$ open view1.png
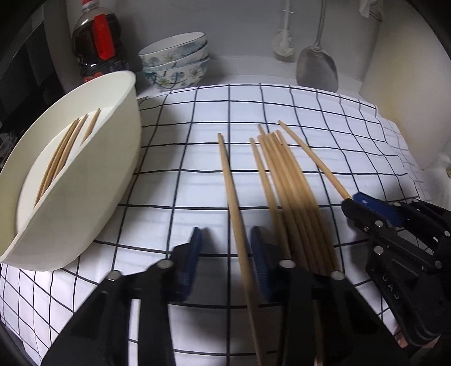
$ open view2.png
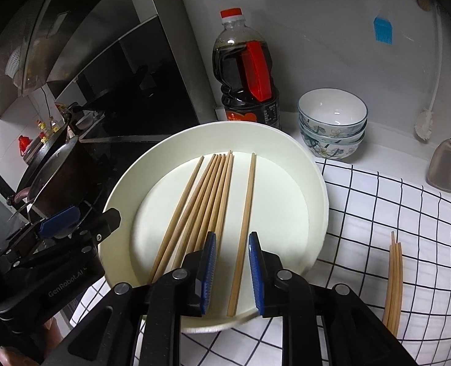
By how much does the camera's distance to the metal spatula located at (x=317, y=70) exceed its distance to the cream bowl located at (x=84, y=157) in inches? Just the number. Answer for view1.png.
5.7
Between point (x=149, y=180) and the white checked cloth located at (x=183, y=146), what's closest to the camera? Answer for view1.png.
point (x=149, y=180)
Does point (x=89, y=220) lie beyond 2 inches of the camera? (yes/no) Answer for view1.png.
yes
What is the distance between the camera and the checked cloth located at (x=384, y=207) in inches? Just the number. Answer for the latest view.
8.0
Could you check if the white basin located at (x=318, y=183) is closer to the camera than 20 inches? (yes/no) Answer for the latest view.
yes
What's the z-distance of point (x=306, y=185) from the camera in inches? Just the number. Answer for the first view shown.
5.8
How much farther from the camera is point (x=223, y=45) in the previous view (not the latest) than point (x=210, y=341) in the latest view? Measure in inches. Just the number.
4.1
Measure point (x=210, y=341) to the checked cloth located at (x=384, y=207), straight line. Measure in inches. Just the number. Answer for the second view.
11.7
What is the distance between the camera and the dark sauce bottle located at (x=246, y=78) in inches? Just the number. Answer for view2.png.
10.1
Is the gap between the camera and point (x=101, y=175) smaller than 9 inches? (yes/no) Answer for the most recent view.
no
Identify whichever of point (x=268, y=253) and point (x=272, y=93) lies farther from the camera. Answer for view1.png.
point (x=272, y=93)
